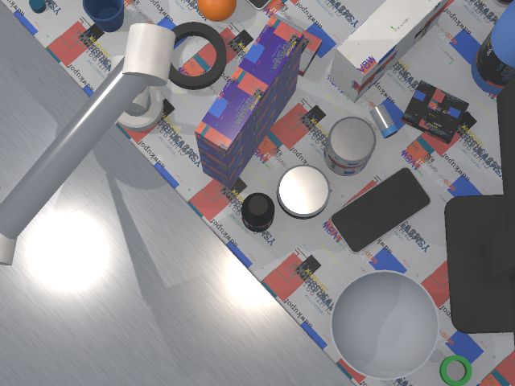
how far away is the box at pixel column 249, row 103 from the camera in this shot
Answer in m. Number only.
1.53
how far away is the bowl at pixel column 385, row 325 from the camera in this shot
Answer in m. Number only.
1.77
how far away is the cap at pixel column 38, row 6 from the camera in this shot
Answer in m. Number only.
1.84
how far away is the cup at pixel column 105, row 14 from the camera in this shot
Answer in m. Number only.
1.86
